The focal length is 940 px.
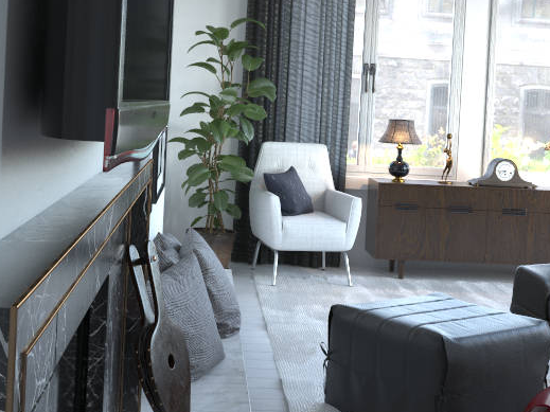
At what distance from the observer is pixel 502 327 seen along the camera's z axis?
10.5 ft

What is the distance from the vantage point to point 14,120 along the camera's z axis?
102cm

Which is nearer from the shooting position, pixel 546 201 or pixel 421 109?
pixel 546 201

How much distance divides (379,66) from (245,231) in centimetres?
144

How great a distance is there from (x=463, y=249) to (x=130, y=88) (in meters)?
5.06

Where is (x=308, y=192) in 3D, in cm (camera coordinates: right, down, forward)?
(22, -9, 607)

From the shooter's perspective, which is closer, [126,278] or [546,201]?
[126,278]

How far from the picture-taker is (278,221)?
5.53 metres

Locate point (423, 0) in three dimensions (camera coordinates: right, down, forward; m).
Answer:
(1.01, -1.39, 6.30)

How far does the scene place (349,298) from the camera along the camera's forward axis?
532 centimetres

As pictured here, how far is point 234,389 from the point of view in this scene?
10.1 feet

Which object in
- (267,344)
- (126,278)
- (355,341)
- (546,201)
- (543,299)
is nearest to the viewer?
(126,278)

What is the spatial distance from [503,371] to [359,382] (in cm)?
48

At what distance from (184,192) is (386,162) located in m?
1.38

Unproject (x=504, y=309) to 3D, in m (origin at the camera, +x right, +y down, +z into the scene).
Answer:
(1.26, 0.56, 5.25)

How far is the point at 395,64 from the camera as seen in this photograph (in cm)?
634

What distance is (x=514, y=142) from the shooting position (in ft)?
21.2

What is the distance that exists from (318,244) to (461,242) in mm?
989

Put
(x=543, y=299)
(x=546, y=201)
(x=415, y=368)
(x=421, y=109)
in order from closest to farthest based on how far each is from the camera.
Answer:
(x=415, y=368) → (x=543, y=299) → (x=546, y=201) → (x=421, y=109)

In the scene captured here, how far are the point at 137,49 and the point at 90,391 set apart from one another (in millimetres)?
919

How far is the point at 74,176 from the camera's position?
1524 millimetres

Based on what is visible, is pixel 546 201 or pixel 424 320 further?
pixel 546 201

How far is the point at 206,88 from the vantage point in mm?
6243
